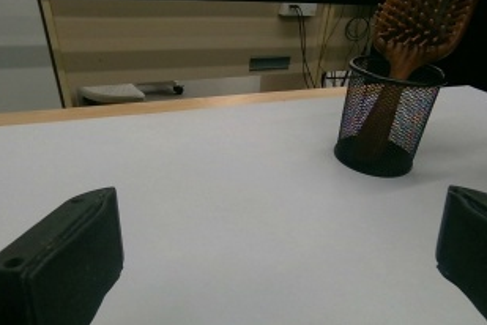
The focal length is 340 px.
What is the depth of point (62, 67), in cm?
128.2
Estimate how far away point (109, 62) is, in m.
1.343
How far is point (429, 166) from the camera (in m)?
0.366
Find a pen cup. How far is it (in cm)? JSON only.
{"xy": [388, 104], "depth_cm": 30.5}
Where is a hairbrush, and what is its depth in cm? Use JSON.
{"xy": [423, 18], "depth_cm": 31.2}
